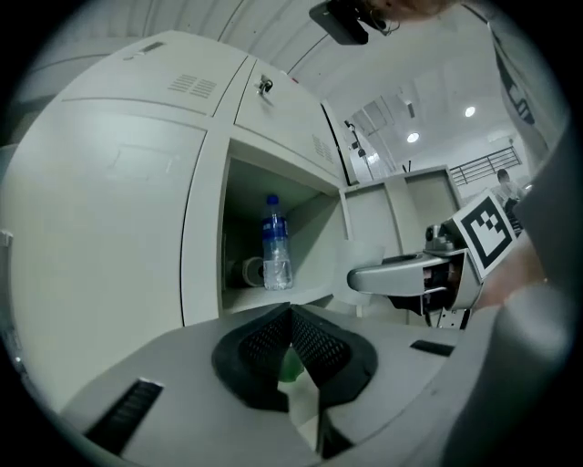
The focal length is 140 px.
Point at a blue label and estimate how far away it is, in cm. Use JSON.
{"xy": [274, 226], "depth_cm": 31.1}
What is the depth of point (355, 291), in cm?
14.8
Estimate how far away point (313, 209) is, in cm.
38.7
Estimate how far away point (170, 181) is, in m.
0.098
